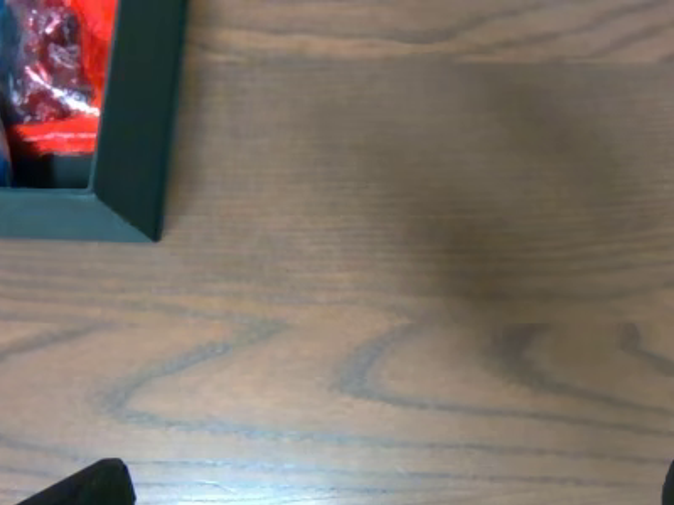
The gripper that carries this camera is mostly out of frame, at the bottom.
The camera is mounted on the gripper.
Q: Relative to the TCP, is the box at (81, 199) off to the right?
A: no
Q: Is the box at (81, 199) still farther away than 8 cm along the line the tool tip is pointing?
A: yes
